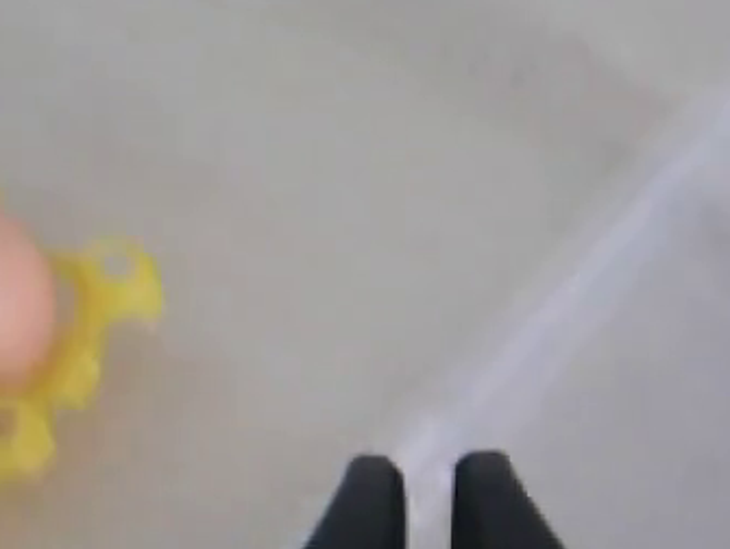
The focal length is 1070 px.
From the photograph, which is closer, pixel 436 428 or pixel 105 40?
pixel 436 428

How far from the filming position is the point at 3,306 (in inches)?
10.27

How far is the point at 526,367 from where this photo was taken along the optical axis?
0.324 meters

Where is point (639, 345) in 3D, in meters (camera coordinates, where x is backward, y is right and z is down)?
(-0.330, 0.085, 0.022)

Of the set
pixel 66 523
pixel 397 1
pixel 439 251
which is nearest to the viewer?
pixel 66 523

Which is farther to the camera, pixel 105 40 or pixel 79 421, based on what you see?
pixel 105 40

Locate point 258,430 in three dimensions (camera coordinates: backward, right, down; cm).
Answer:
(-31.4, -3.1, 4.5)

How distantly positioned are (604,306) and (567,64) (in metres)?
0.099

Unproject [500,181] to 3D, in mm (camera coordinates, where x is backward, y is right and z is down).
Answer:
(-358, 45, -31)

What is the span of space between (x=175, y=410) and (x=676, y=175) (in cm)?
18.3

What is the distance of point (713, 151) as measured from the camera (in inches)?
14.44

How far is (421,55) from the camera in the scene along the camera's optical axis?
384 mm

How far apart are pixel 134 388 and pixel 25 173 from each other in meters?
0.086

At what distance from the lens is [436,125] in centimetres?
36.9

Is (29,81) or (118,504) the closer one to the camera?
(118,504)

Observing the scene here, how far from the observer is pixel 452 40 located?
388 millimetres

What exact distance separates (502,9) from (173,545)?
223 millimetres

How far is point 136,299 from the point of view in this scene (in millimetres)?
299

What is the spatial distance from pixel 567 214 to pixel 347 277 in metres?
0.077

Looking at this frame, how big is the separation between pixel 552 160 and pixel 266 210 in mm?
98

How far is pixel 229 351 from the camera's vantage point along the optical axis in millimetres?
326

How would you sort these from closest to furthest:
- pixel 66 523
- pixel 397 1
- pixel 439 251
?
pixel 66 523
pixel 439 251
pixel 397 1

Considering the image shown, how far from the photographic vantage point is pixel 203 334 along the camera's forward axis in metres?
0.328
